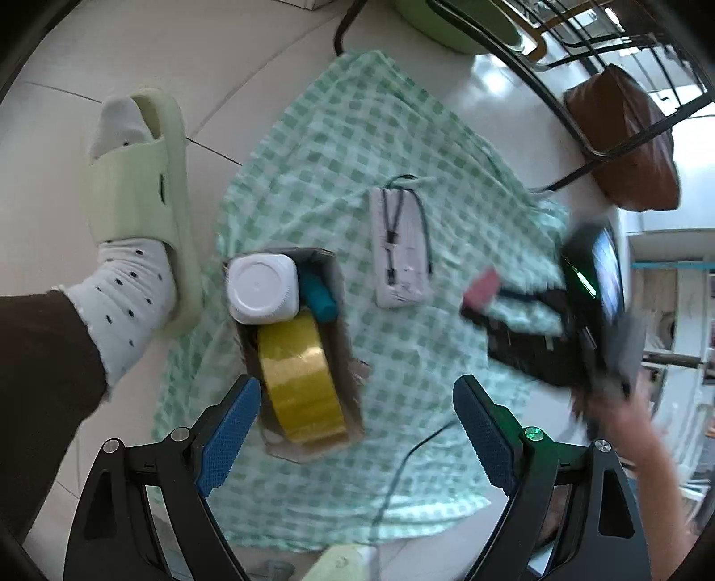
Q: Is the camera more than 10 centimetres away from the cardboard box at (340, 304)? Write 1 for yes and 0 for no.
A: 1
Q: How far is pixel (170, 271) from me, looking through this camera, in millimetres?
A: about 209 millimetres
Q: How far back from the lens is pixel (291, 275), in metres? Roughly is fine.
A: about 0.19 metres
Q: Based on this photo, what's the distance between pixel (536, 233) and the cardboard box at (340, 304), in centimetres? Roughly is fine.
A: about 43 centimetres
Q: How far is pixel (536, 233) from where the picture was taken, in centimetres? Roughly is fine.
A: about 44 centimetres
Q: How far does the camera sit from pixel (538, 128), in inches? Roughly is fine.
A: about 19 inches
